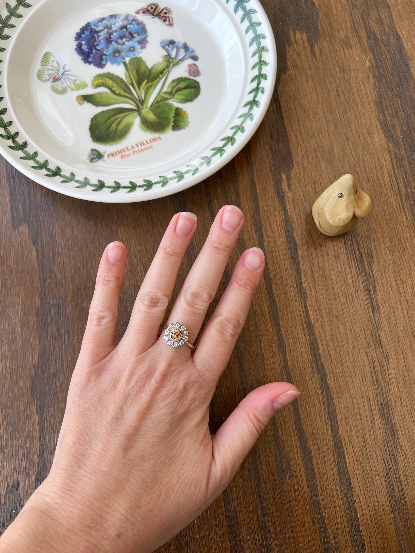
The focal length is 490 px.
<question>Depth reading at the carved stone figurine at (340, 207)?
a: 27cm
b: 18cm</question>
<answer>a: 27cm</answer>
<question>What's the camera's distance to the spot at pixel (373, 454)?
a: 27cm
b: 13cm</question>
<answer>a: 27cm</answer>
<question>Am I right that the spot at pixel (373, 58) is closer to the camera than the spot at pixel (22, 474), or not?
a: No
b: Yes</question>
<answer>a: No</answer>
